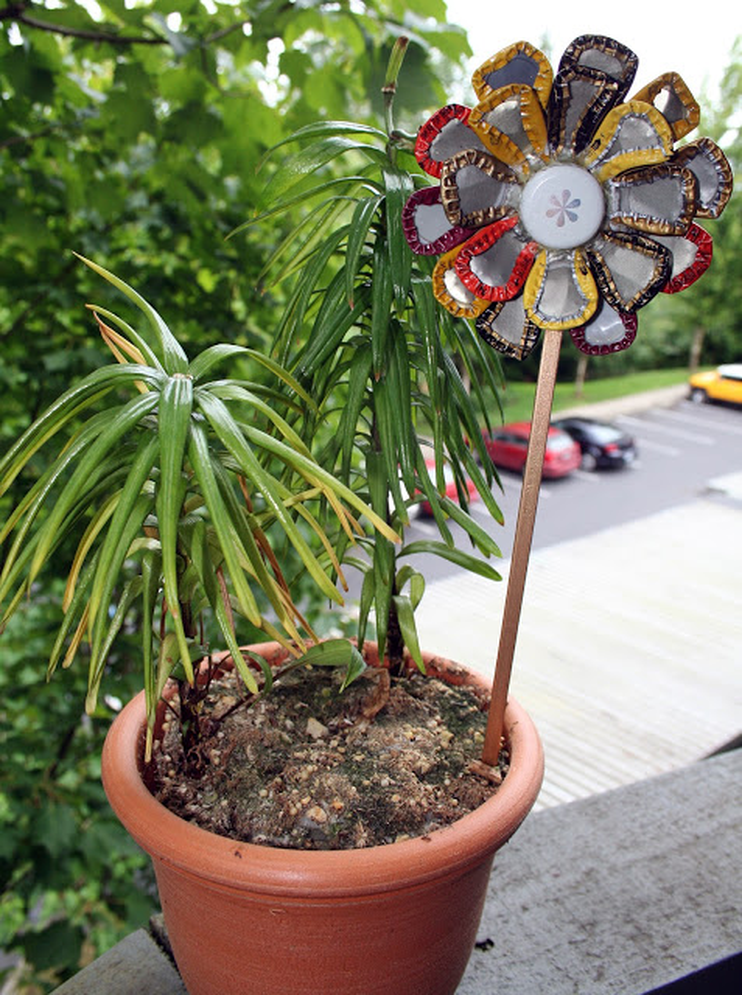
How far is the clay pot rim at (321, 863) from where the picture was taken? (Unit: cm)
around 41.8 centimeters
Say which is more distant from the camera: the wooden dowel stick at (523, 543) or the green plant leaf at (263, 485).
the wooden dowel stick
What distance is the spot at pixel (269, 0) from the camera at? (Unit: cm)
around 69.7 centimeters
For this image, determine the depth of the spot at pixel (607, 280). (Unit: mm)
around 444 millimeters
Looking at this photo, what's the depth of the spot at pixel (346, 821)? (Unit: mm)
around 456 millimeters
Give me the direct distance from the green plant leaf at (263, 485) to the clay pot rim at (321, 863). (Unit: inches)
around 5.4 inches
